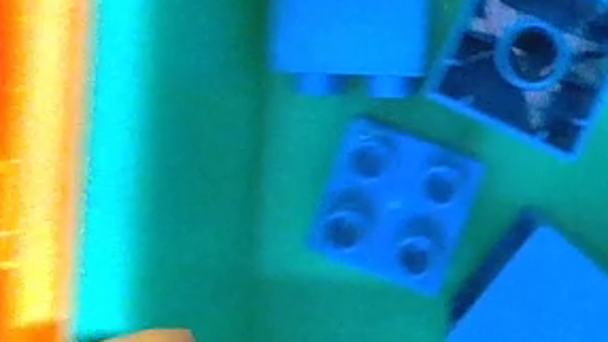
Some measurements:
1. Coming at the chunky square blue plastic brick at pixel (400, 190) from the side opposite the blue lego at pixel (547, 328): is that the right or left in the camera image?
left
2. If this image were mirrored top-to-bottom, would the blue lego at pixel (547, 328) then be to the right or left of the chunky square blue plastic brick at pixel (400, 190)?
right
